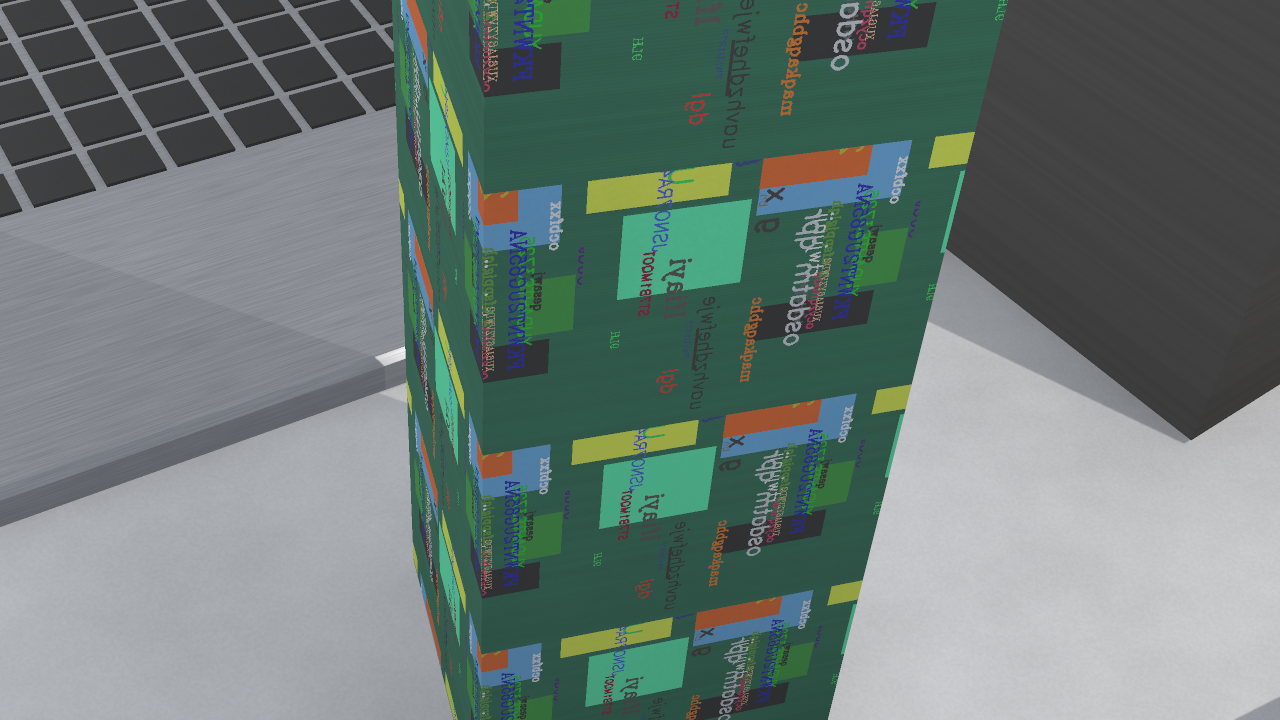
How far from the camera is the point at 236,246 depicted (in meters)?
0.434

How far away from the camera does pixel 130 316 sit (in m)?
0.413

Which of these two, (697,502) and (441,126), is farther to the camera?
(697,502)

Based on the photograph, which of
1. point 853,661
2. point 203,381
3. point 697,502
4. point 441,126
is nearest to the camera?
point 441,126

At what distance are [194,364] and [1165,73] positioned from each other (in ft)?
0.759

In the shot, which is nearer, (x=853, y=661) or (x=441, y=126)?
(x=441, y=126)

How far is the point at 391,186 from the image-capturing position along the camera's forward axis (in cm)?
45.5

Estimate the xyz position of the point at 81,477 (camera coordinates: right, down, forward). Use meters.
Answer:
(-0.123, 0.026, 0.380)

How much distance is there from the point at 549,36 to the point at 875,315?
7.8 cm

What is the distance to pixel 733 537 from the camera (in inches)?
11.48

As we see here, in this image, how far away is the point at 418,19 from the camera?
25.6 centimetres

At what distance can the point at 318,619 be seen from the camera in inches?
14.47

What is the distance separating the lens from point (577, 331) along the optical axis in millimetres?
247

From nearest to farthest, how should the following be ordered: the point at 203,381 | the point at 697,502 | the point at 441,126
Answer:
the point at 441,126, the point at 697,502, the point at 203,381

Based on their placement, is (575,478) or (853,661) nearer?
(575,478)

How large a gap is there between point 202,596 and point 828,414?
16.1 centimetres

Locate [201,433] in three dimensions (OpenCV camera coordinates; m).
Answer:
(-0.100, 0.017, 0.391)

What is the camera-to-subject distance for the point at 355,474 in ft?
1.305

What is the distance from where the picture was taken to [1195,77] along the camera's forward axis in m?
0.377

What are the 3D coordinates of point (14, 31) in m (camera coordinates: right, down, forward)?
(-0.179, -0.094, 0.494)

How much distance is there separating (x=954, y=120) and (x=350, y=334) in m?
0.210

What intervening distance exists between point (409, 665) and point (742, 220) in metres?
0.159

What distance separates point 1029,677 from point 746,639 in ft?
0.283
